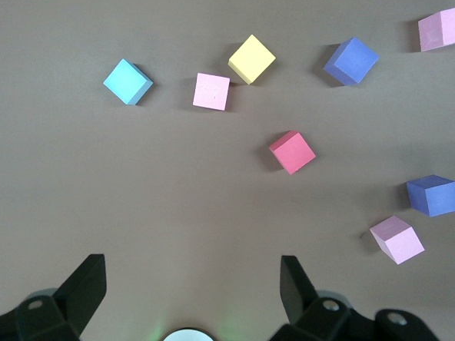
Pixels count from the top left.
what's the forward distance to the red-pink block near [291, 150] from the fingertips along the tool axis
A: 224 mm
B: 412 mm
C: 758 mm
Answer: B
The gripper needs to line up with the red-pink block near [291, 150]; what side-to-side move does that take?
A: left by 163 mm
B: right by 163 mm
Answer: B
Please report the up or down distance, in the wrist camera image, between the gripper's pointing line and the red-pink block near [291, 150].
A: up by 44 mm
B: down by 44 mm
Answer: A
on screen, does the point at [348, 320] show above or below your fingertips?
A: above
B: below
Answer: B
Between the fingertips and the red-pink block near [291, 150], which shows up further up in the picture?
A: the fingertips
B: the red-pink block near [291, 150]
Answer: B
